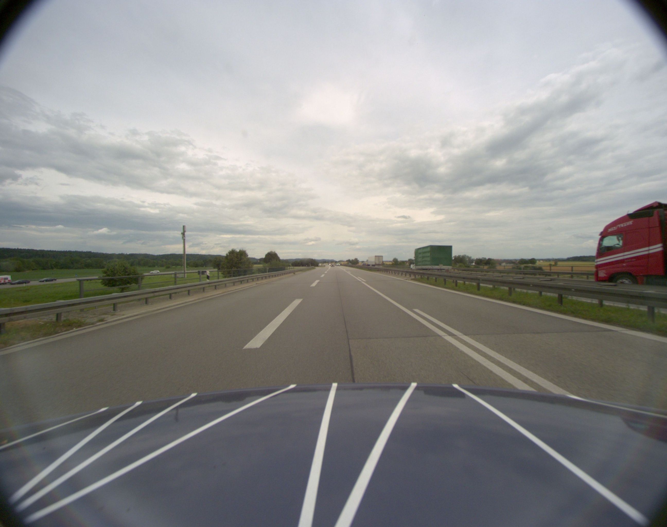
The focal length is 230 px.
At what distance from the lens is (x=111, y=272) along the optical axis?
5972 centimetres

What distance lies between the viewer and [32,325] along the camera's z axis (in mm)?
6484

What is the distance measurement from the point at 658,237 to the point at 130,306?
21543 mm

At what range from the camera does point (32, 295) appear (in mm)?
62814

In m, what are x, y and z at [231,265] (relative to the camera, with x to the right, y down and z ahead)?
(-28.01, -0.14, 63.61)

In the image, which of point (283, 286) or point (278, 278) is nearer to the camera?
point (283, 286)

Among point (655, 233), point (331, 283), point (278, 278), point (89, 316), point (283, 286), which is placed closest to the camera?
point (89, 316)

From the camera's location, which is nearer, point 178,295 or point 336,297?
point 336,297

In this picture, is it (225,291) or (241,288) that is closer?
(225,291)

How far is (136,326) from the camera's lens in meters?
6.83

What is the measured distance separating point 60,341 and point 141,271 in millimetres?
76268

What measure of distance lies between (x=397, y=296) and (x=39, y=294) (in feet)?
325

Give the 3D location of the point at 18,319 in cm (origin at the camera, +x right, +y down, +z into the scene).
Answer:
(-716, 122, 530)

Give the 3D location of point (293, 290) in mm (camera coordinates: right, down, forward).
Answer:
(-2638, 1554, 14846)

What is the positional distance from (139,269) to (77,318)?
240ft

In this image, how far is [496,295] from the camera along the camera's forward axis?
31.7 feet

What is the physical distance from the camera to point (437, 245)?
22783 mm

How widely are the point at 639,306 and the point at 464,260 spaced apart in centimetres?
1733

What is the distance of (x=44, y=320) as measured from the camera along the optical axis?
18.9ft

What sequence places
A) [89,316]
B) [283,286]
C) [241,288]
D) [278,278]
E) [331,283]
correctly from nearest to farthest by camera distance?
1. [89,316]
2. [241,288]
3. [283,286]
4. [331,283]
5. [278,278]

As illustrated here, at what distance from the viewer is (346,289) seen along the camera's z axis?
46.6ft

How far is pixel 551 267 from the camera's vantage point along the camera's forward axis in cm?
2483

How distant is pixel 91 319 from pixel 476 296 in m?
14.0
